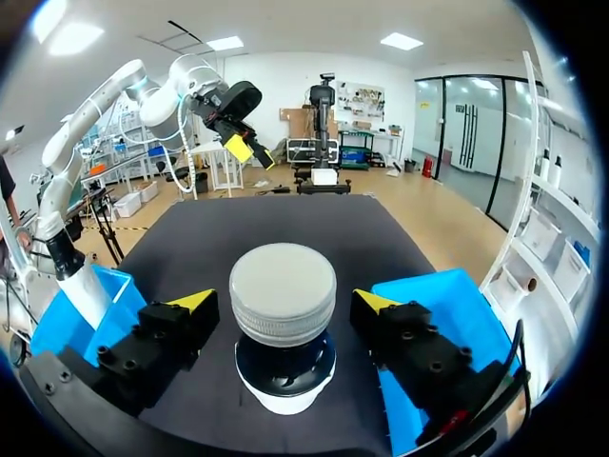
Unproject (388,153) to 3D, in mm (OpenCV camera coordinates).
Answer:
(2254, -1639, 4204)

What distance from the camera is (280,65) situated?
10.765ft

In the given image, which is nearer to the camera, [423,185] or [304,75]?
[423,185]

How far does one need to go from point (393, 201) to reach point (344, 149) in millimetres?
1654

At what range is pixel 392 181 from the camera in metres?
3.168

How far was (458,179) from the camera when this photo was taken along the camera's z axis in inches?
111.76

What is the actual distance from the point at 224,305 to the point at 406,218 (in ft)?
7.611

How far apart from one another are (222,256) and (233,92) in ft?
1.020

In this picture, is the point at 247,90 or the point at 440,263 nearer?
the point at 247,90

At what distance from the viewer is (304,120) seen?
11.670 ft

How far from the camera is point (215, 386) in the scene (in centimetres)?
16.5

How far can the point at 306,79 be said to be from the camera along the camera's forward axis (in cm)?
346.6

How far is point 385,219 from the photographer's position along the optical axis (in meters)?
0.501

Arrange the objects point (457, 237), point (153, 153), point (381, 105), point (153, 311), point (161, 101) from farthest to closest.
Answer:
point (381, 105) > point (153, 153) > point (457, 237) > point (161, 101) > point (153, 311)

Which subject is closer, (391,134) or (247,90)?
(247,90)

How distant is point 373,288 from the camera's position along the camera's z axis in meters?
0.215

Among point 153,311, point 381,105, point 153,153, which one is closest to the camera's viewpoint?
point 153,311

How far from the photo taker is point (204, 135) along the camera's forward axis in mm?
3722

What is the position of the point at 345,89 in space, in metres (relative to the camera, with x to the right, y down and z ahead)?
(1.135, -2.908, 3.569)

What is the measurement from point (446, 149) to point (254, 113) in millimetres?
4114

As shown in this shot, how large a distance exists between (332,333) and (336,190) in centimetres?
226.3

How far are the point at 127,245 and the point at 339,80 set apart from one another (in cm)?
470.1

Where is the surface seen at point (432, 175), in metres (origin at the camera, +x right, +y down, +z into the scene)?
(3.028, -1.029, 3.549)
